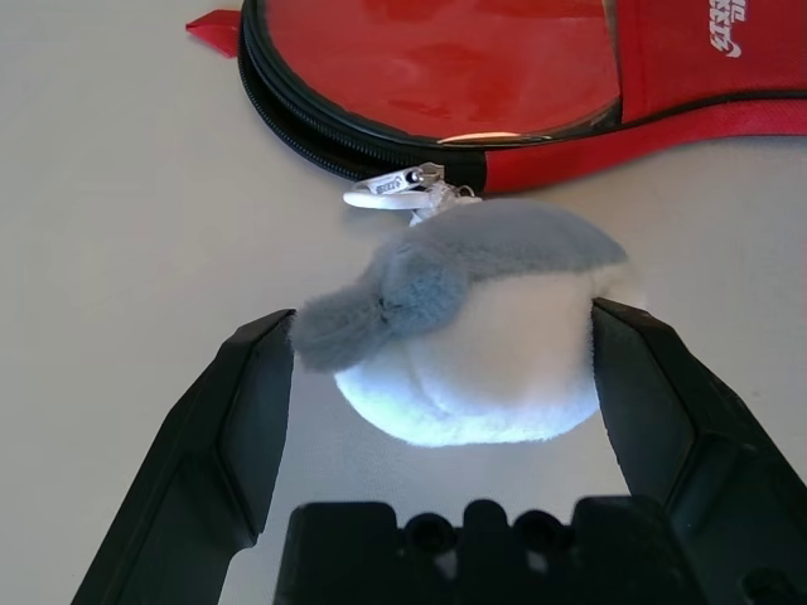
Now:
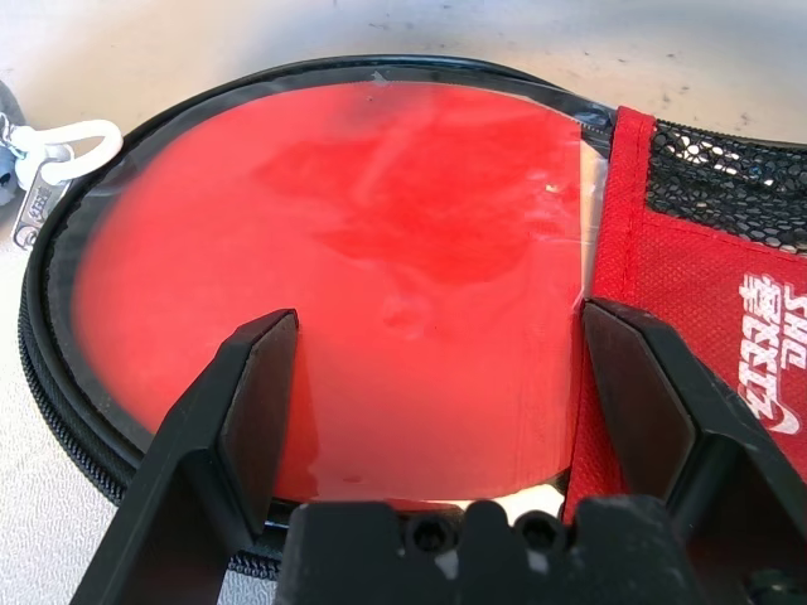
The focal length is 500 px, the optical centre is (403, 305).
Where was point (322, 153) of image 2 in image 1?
out of view
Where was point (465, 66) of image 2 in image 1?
out of view
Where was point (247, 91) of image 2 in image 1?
out of view
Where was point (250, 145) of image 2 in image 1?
out of view
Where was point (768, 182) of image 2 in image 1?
out of view
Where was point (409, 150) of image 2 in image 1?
out of view
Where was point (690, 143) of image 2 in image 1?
out of view
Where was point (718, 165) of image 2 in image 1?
out of view
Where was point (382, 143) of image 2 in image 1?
out of view
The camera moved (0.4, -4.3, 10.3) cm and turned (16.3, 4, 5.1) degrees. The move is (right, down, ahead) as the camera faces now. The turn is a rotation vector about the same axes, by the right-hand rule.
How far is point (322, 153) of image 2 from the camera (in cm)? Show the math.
In image 1: out of view, so can't triangulate
Depth by eye: about 16.8 cm
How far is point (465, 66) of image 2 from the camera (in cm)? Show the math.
In image 1: out of view, so can't triangulate
Depth by eye: about 18.8 cm
